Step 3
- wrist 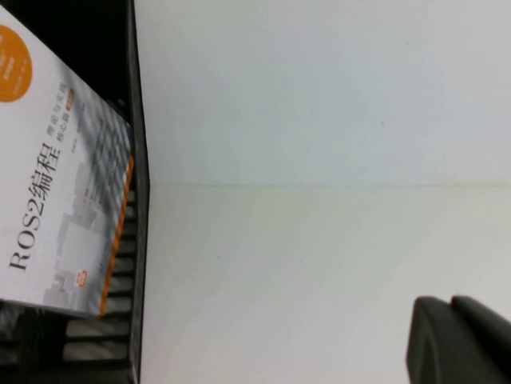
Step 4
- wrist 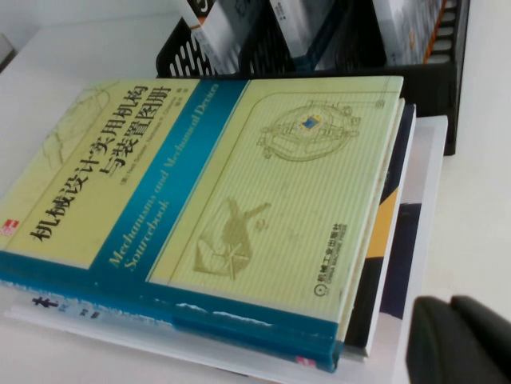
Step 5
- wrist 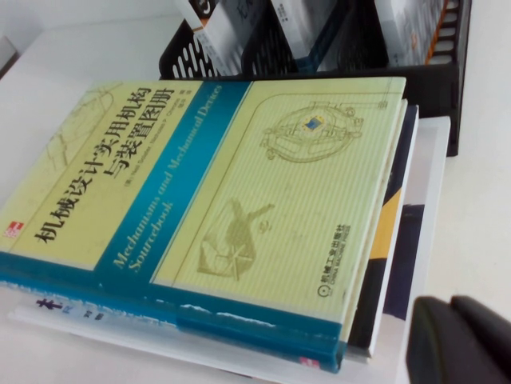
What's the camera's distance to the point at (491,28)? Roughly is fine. 19 in
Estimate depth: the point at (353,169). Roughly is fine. 11 in
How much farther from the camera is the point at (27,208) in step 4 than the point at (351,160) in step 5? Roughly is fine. 2 in
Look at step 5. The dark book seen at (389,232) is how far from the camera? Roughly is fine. 11 in
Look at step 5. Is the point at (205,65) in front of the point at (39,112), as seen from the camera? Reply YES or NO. YES
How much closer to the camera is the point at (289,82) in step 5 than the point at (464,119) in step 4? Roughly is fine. 3 in
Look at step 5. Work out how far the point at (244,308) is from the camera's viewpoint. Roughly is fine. 10 in
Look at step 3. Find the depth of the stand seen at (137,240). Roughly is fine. 20 in
